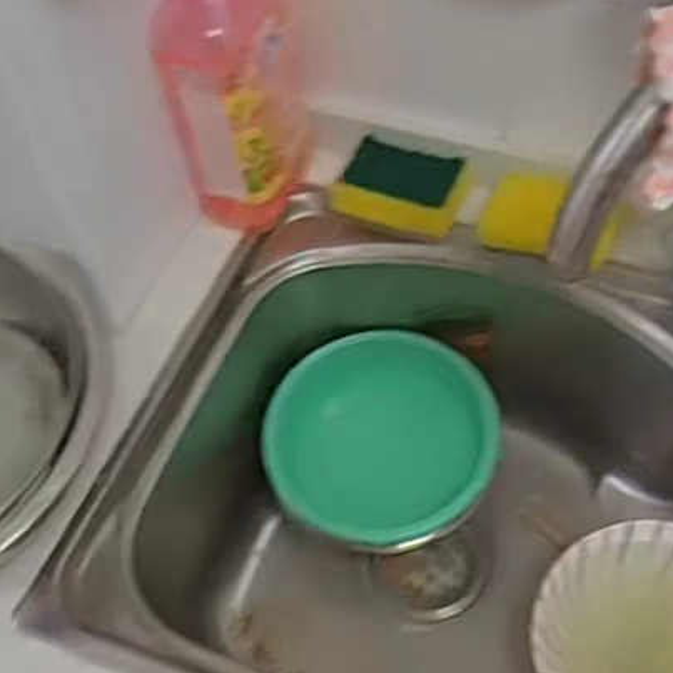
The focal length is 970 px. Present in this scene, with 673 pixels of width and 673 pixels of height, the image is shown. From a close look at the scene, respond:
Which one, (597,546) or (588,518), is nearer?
(597,546)

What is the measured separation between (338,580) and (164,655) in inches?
10.31

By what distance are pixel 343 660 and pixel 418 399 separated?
23.4cm

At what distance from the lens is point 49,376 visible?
0.74 metres

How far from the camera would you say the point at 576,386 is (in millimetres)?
887

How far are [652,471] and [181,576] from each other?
1.370ft

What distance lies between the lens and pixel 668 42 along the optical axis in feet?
1.29

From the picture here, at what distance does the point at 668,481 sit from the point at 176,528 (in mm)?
430

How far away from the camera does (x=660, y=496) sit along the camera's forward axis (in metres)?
0.86

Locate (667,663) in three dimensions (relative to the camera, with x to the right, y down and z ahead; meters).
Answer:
(0.256, 0.253, 0.746)

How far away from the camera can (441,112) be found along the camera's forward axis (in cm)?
80.8

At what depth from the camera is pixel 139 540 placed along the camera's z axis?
70.7cm

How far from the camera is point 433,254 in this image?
77.9cm

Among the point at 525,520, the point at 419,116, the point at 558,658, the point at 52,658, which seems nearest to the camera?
the point at 52,658

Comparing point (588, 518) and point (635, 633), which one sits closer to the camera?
point (635, 633)

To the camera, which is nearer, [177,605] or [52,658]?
[52,658]

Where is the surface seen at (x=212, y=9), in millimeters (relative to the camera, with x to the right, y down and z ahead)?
(-87, -232, 688)

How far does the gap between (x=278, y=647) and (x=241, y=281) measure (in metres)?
0.32

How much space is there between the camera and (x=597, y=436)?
0.89 meters

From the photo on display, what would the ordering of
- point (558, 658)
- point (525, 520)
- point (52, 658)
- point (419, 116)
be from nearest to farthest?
point (52, 658) → point (558, 658) → point (419, 116) → point (525, 520)

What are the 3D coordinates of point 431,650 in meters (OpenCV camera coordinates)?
(0.085, 0.279, 0.873)

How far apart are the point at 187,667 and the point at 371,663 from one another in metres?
0.27

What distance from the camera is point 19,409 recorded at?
74.6cm
